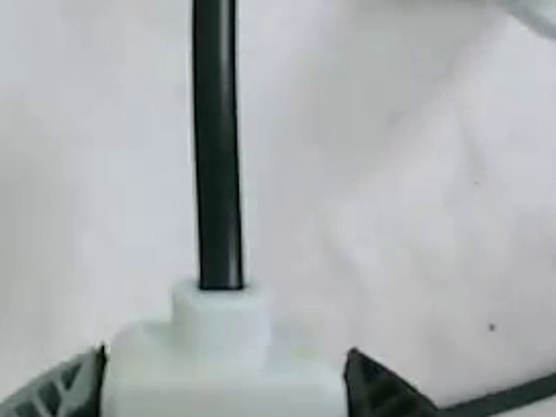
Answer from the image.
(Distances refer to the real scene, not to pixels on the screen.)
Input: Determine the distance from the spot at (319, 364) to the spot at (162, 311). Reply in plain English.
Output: As the crow flies, the spot at (319, 364) to the spot at (162, 311) is 0.092 m.
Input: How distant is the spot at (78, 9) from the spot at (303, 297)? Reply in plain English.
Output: The segment joining the spot at (303, 297) and the spot at (78, 9) has a length of 0.078 m.
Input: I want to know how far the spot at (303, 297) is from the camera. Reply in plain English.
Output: The spot at (303, 297) appears at a camera distance of 0.202 m.
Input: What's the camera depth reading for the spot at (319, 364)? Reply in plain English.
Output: From where the picture was taken, the spot at (319, 364) is about 0.114 m away.
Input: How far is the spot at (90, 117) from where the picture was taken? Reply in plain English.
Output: Judging by eye, the spot at (90, 117) is 0.193 m from the camera.
